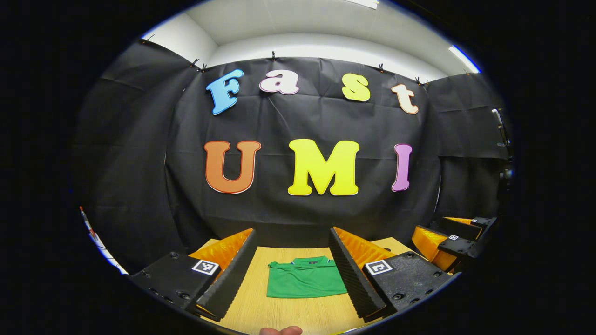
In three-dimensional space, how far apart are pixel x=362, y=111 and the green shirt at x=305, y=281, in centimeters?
96 cm
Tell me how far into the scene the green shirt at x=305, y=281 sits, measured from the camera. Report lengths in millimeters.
399 mm
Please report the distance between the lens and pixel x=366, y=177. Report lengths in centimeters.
69 cm
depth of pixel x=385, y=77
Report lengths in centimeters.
70 cm
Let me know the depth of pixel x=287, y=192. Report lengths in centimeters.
68 cm
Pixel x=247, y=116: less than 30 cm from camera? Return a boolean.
False
